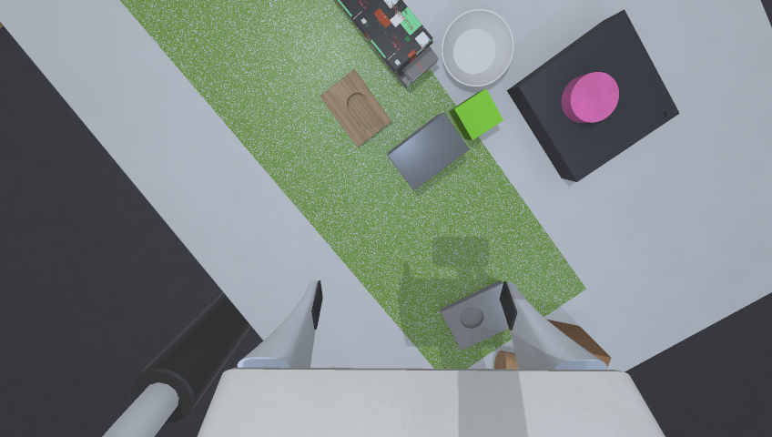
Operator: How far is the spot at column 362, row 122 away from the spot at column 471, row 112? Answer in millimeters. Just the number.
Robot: 129
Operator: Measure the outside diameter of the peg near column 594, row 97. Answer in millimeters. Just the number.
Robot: 50
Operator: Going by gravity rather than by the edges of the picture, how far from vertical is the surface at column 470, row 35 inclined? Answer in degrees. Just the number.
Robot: 89
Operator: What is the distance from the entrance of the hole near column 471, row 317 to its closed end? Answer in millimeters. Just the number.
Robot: 8
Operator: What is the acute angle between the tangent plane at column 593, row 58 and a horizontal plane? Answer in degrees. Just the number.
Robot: 0
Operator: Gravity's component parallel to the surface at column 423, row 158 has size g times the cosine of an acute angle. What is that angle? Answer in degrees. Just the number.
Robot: 90
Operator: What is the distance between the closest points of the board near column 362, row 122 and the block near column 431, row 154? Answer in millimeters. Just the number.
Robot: 27
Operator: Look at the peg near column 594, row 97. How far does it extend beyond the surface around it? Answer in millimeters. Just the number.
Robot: 21
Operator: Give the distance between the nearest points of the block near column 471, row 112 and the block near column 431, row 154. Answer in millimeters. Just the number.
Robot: 11
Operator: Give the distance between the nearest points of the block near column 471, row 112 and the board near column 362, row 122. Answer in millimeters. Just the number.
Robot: 70
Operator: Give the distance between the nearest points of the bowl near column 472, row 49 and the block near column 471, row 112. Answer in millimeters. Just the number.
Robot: 5
